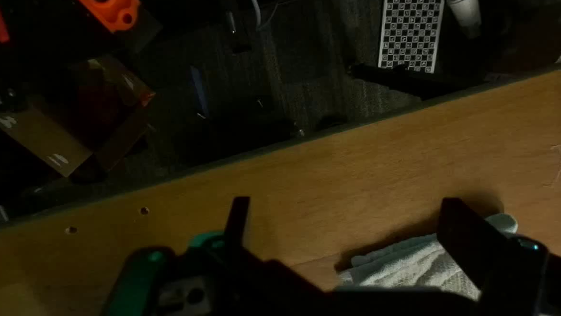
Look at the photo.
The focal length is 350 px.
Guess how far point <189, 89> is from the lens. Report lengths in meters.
1.242 meters
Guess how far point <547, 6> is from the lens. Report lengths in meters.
1.196 meters
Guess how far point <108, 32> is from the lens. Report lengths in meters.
0.352 meters
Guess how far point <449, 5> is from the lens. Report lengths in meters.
1.165 meters
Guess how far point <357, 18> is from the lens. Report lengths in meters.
1.206 meters
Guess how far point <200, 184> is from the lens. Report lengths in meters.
0.371 meters
